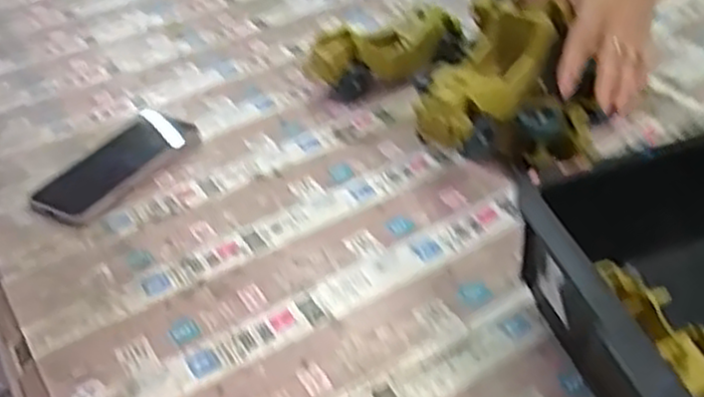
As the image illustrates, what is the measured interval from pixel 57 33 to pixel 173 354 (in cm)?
62.7

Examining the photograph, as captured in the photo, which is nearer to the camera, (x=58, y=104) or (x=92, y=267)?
(x=92, y=267)

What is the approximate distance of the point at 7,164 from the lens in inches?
29.54

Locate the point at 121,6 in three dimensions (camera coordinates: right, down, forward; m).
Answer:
(-0.312, -0.260, 1.035)

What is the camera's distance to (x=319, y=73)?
0.769m

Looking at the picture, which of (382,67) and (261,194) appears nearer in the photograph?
(261,194)

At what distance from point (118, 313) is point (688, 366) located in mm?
393

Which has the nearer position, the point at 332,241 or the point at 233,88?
the point at 332,241

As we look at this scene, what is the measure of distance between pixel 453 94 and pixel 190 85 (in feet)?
1.159

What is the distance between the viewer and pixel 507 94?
2.000 ft

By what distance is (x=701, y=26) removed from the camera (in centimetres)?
83.0

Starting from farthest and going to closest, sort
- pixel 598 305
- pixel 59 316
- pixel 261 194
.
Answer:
pixel 261 194 → pixel 59 316 → pixel 598 305

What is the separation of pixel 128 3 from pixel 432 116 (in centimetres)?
60.2

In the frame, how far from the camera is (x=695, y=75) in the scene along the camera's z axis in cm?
75.5

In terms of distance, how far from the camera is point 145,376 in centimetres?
51.6

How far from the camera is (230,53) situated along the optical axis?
2.953 ft

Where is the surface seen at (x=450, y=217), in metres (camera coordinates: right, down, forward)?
(0.081, 0.016, 0.616)

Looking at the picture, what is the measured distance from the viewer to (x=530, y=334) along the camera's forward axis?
1.690 feet

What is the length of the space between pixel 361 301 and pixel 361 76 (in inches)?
12.08

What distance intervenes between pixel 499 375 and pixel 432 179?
221 mm

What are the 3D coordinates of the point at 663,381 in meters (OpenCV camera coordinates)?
(0.154, 0.090, 0.370)

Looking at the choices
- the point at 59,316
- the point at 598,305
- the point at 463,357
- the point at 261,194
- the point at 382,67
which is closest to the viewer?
the point at 598,305

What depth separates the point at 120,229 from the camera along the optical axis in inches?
25.66
